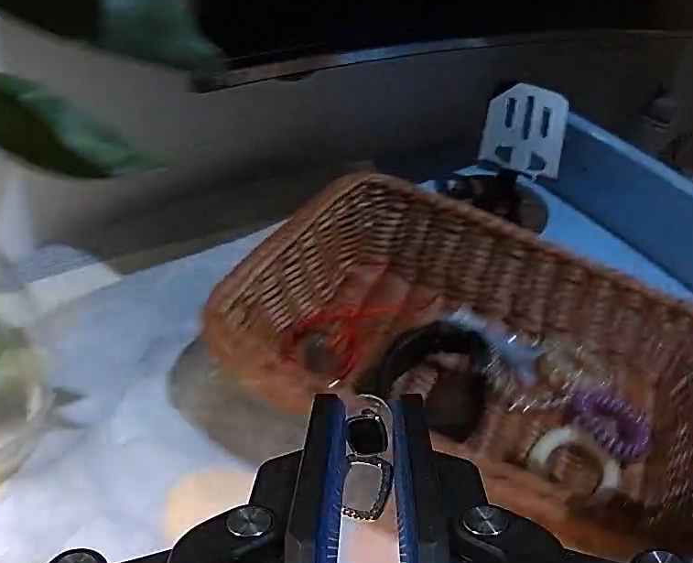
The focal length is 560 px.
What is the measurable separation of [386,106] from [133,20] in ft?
1.255

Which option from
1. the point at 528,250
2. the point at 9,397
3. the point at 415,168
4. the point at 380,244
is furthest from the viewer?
the point at 415,168

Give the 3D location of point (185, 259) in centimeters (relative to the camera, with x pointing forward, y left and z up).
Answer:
(39.2, 11.5, 1.5)

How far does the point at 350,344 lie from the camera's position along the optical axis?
13.67 inches

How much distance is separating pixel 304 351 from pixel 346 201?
0.363ft

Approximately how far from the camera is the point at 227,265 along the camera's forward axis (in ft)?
1.308

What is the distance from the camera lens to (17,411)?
0.943 feet

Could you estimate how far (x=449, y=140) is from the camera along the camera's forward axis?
580 millimetres

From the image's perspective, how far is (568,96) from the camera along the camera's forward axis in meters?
0.680

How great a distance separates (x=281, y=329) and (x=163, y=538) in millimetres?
143

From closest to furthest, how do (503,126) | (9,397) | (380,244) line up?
(9,397)
(380,244)
(503,126)

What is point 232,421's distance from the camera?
31.2cm

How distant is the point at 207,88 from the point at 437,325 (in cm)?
18.0

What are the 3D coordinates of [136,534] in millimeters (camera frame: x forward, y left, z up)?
(255, 108, -129)

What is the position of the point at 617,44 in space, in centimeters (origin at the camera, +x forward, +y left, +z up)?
(68.0, -38.0, 33.4)

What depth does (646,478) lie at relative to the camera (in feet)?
0.944

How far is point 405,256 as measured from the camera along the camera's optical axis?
0.401 meters

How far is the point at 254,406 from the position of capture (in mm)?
322

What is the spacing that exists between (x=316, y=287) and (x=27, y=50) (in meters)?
0.242

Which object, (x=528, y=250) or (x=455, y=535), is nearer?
(x=455, y=535)

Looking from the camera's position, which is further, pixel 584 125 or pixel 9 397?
pixel 584 125

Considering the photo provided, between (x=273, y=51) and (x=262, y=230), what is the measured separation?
170mm
